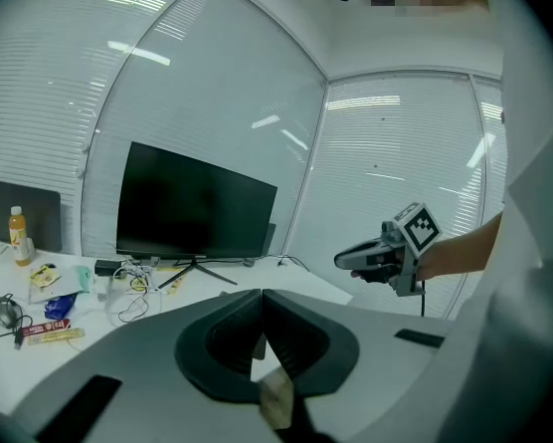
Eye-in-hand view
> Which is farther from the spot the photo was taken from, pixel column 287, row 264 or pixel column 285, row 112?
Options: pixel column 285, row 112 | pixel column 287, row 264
pixel column 287, row 264
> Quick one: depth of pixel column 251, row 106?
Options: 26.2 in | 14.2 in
26.2 in
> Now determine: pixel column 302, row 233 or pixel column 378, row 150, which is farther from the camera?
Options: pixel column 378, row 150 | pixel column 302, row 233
pixel column 302, row 233
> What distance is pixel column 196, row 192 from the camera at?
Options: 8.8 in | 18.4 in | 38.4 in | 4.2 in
18.4 in
